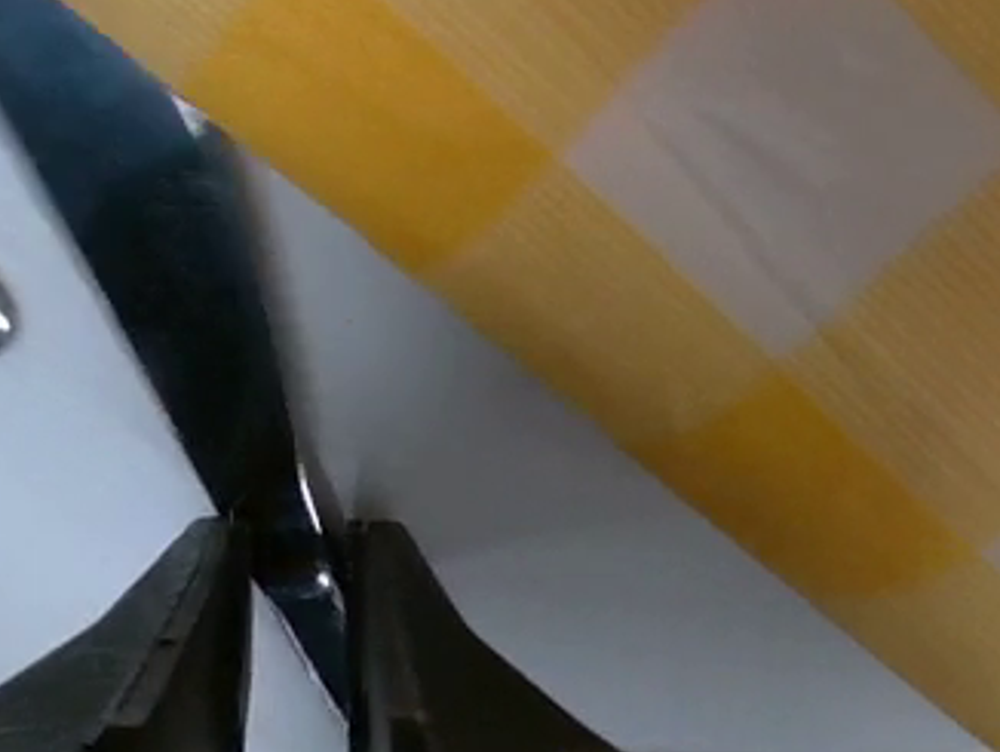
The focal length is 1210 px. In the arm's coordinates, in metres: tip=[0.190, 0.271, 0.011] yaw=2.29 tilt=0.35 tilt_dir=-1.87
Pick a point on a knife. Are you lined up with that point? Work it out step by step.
Knife: at (121, 173)
Spot straight below the gripper: (299, 547)
Gap right in the image ~ -0.017 m
Gap up in the image ~ 0.049 m
Image right, in the arm's axes = (cos(yaw), sin(yaw)) = (cos(2.29), sin(2.29)) = (-0.659, 0.752)
Image up, in the arm's axes = (-sin(yaw), cos(yaw)) = (-0.752, -0.659)
Move = gap right * image right + gap up * image up = -0.017 * (-0.659, 0.752) + 0.049 * (-0.752, -0.659) = (-0.026, -0.045) m
Goal = tip + move = (0.190, 0.271) + (-0.026, -0.045) = (0.164, 0.226) m
Distance to move = sqrt((-0.026)**2 + (-0.045)**2) = 0.052 m
Lined up (within 0.02 m)? 0.052 >= 0.02, so no
